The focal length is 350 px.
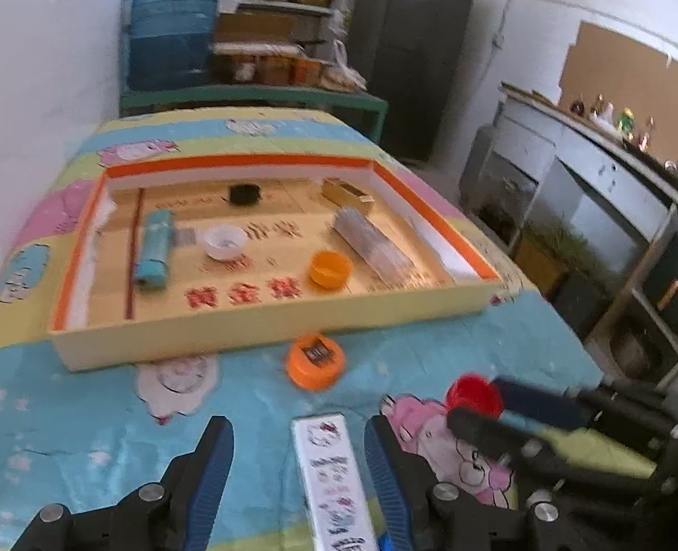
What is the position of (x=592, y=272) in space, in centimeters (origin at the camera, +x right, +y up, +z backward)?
(100.4, 6.1, -112.5)

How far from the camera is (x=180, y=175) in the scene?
32.3cm

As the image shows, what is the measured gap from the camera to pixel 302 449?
0.140 m

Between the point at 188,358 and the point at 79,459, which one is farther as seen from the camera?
the point at 188,358

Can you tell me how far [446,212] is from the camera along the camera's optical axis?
1.367 feet

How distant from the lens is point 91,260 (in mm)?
213

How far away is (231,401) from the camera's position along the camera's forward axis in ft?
0.527

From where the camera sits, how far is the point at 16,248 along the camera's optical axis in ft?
0.705

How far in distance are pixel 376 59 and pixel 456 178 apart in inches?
37.90

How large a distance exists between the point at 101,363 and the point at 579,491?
0.222 m

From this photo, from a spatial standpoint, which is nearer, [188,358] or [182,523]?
[182,523]

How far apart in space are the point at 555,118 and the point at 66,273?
1.458m

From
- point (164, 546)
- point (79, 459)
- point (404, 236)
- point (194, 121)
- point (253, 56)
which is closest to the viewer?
point (164, 546)

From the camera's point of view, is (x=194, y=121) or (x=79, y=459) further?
(x=194, y=121)

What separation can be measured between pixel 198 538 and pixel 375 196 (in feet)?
1.185

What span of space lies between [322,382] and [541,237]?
53.50 inches

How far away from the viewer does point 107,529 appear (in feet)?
0.170

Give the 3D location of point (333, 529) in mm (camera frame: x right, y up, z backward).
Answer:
(0, -101, -114)

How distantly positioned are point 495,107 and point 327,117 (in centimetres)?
170.2

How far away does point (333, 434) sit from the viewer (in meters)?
0.149

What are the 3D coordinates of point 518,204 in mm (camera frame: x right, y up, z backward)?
(816, 347, -1430)

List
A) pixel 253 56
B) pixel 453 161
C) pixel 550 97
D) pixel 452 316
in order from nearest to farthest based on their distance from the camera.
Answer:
1. pixel 452 316
2. pixel 253 56
3. pixel 550 97
4. pixel 453 161

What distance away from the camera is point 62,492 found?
0.096m
